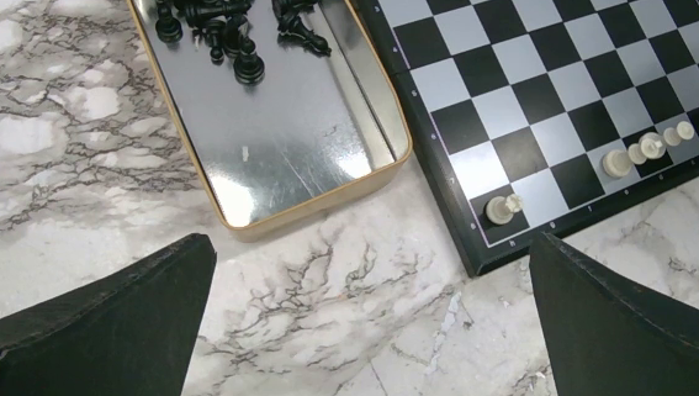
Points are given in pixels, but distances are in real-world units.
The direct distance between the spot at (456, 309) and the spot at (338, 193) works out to 11.2 cm.
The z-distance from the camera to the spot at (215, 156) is 33.8 cm.
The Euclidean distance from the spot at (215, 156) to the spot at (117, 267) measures 8.5 cm.
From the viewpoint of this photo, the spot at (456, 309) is 33.9 cm away.
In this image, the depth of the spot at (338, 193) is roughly 30.0 cm.
